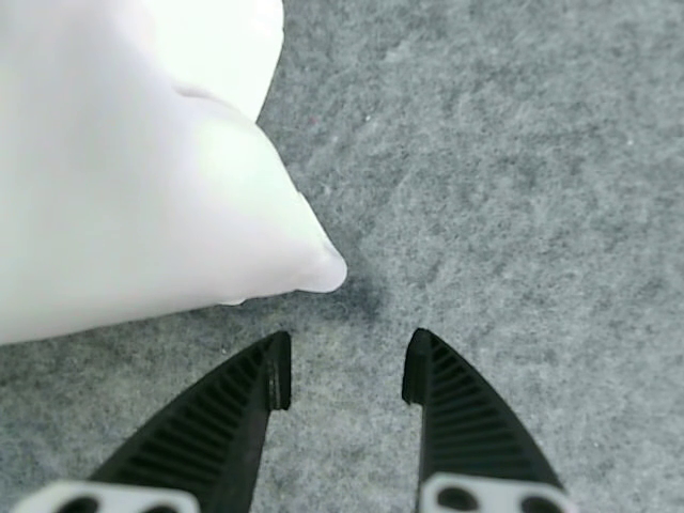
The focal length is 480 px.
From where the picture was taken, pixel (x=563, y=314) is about 14.0 centimeters away.
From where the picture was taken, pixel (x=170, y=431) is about 8.6 centimeters away.
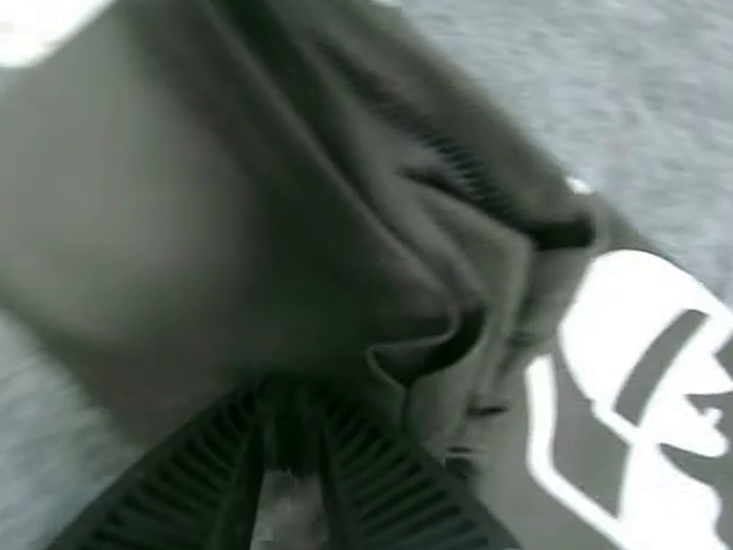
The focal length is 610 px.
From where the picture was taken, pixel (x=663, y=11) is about 19.9 centimeters away.
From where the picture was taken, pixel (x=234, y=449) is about 10.3 centimeters away.
